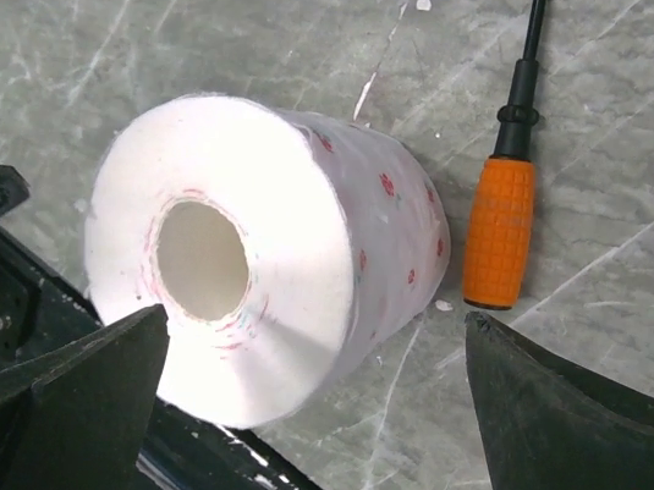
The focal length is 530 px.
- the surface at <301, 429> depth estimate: 30.6 centimeters
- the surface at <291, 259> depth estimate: 16.0 centimeters
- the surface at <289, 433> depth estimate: 31.0 centimeters
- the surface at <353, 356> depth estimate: 17.3 centimeters
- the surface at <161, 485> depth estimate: 35.7 centimeters
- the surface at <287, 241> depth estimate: 16.0 centimeters
